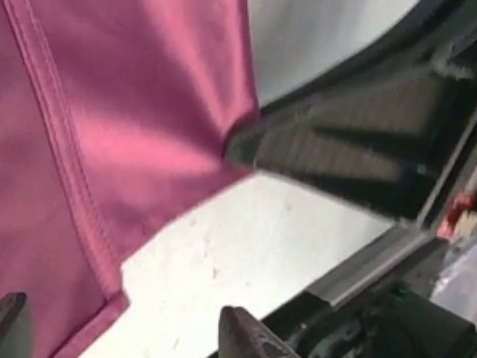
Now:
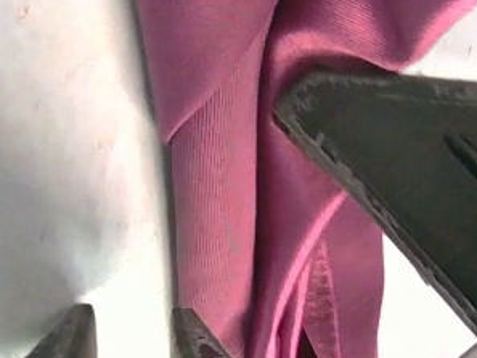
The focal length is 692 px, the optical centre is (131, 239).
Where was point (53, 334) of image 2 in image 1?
on the gripper
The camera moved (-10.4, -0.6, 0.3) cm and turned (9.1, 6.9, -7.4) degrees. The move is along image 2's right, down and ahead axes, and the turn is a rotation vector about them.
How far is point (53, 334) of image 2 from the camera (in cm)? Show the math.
Match in image 1: it moves with the camera, so can't triangulate
Depth ≈ 12.4 cm
